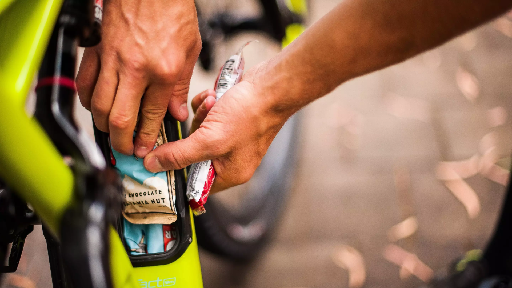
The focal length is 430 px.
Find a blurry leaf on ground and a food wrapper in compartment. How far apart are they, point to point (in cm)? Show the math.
Blurry leaf on ground: pixel (407, 263), depth ≈ 76.1 cm
Food wrapper in compartment: pixel (207, 168), depth ≈ 40.9 cm
Difference across the image ≈ 36.6 cm
Depth difference = 76.1 - 40.9 = 35.2 cm
Distance = √(difference across the image² + depth difference²) = √(36.6² + 35.2²) = 50.8 cm
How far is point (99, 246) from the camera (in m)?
0.309
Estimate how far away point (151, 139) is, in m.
0.394
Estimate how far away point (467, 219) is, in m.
0.805
